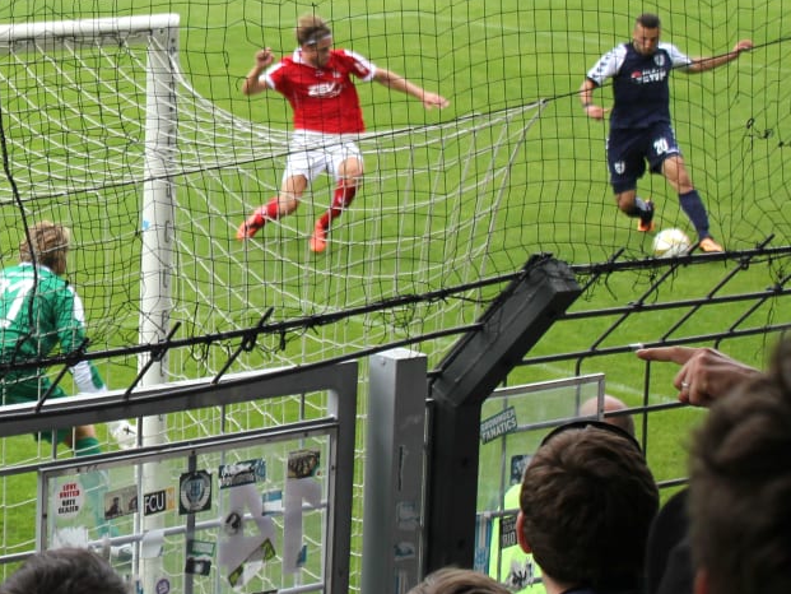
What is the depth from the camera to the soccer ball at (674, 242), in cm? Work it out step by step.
Opposite edges: (652, 242), (691, 242)
True size parallel to the image plane ≈ 24.1 cm
Size in the image = 691 - 652 = 39 px
Focal length ≈ 2800 px
Depth = focal length · true size / size in the image = 2800 · 24.1 / 39 = 1730.3 cm
